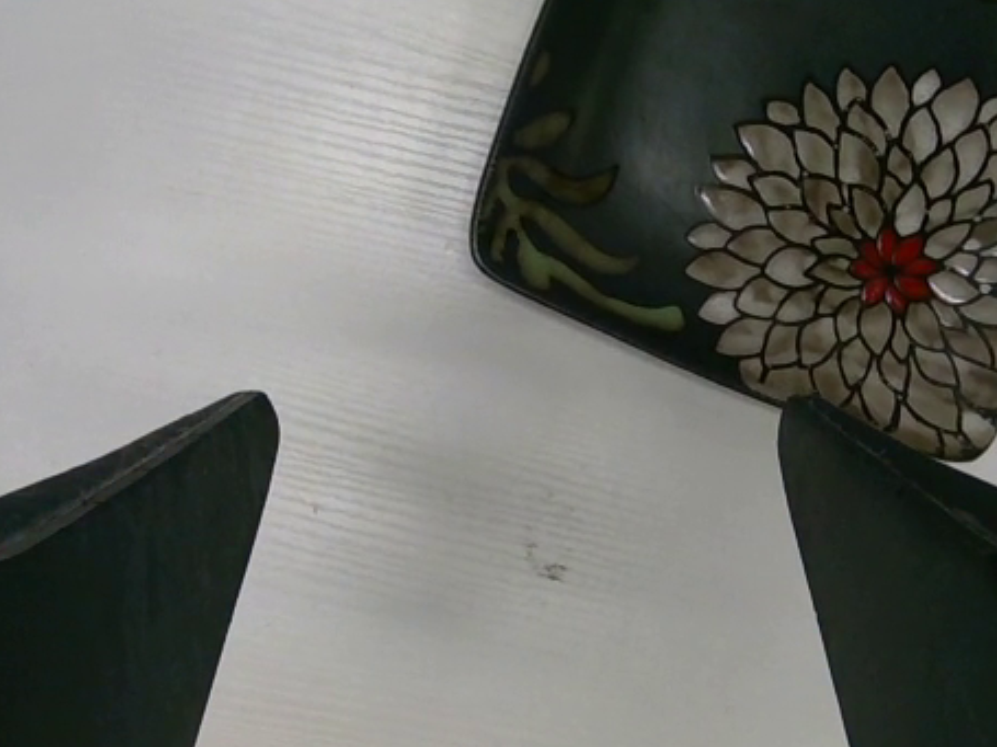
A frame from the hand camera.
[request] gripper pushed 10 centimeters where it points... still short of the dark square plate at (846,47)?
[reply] Yes.
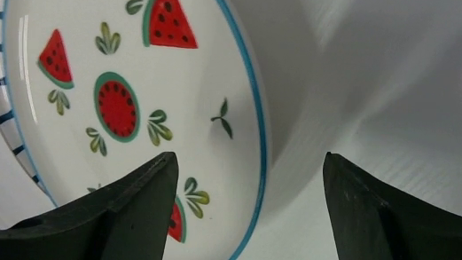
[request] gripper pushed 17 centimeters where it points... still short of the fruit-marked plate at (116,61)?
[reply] No.
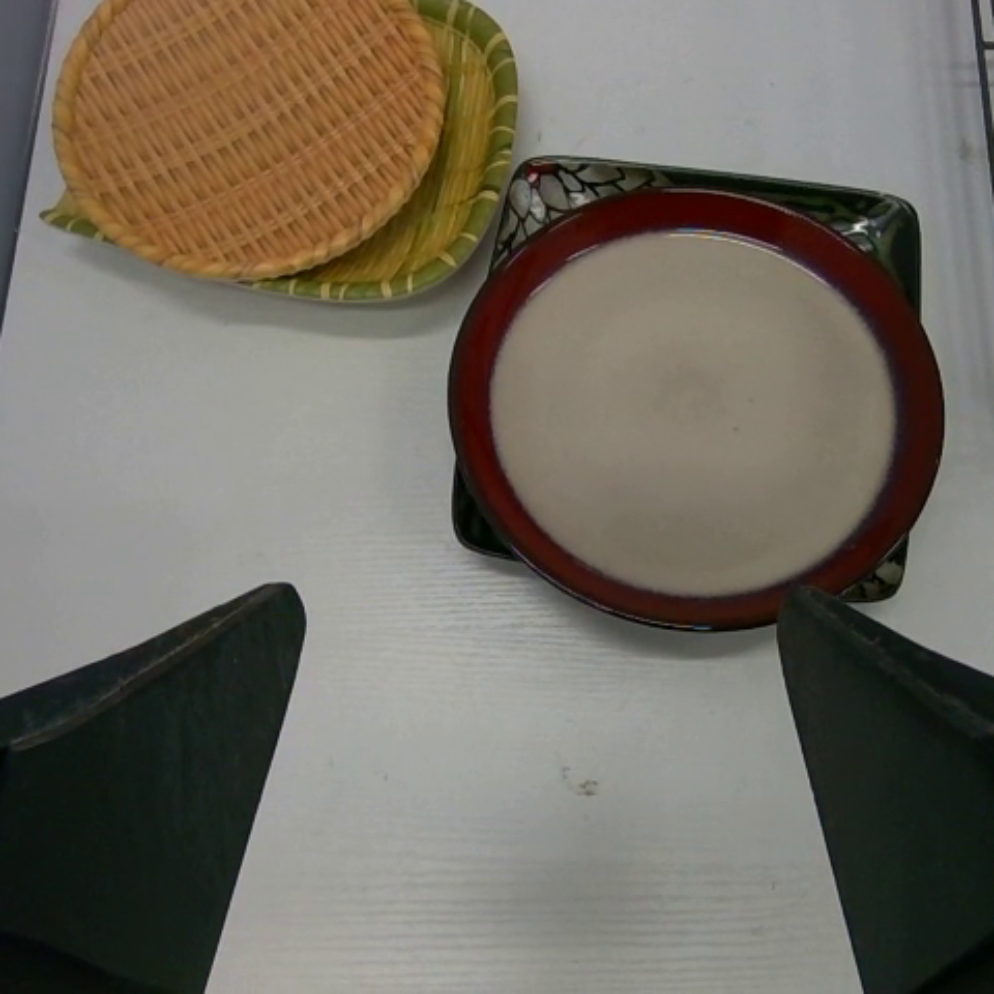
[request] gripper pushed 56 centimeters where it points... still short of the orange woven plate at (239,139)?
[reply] No.
